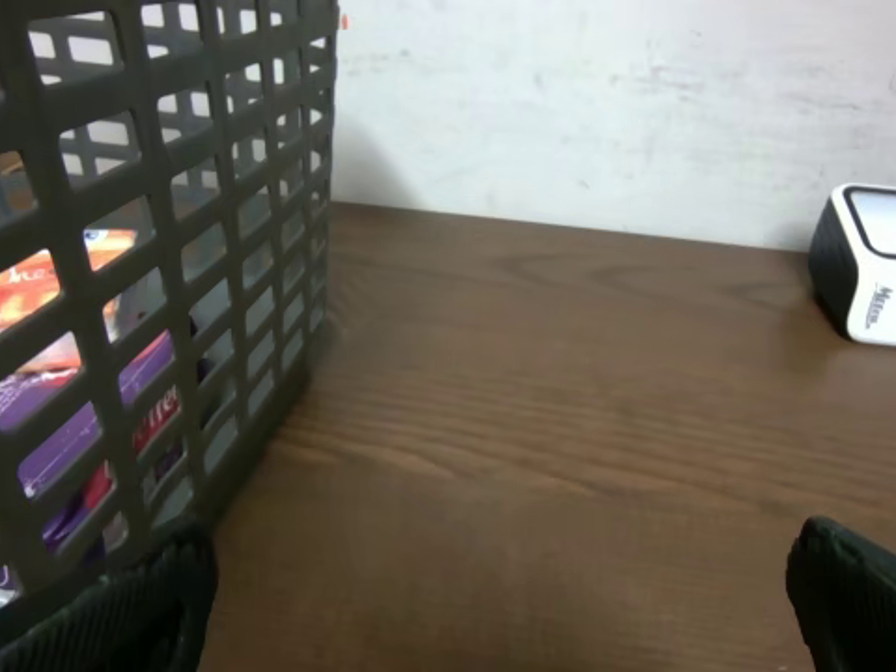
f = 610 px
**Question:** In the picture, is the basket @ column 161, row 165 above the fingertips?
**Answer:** Yes.

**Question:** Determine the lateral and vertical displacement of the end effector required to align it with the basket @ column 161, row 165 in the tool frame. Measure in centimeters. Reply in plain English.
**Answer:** Move 10.1 cm to the left and 3.9 cm up.

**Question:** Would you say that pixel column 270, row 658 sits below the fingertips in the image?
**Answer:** Yes.

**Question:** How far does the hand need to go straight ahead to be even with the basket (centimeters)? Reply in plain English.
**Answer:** 11.4 cm forward.

